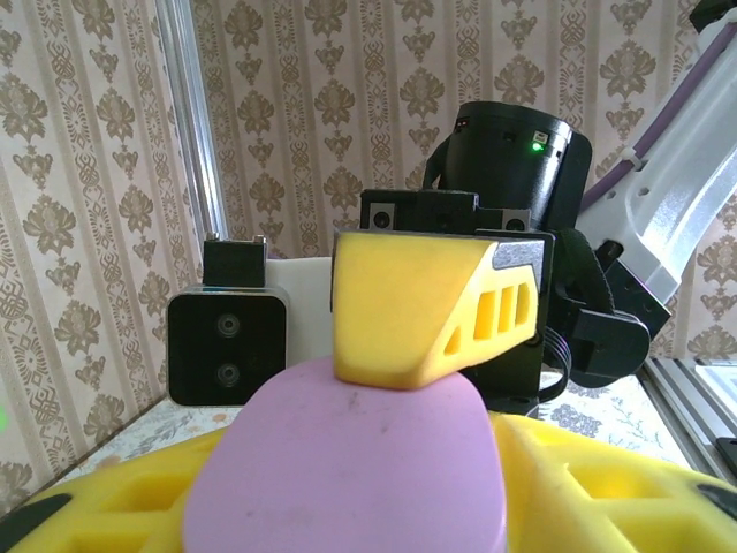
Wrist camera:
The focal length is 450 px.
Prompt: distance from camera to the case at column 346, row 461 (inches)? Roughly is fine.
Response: roughly 2 inches

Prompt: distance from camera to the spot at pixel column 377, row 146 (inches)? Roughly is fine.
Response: roughly 28 inches

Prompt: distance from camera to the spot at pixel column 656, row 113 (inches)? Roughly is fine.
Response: roughly 11 inches

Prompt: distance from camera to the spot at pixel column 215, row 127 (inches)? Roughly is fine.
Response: roughly 31 inches

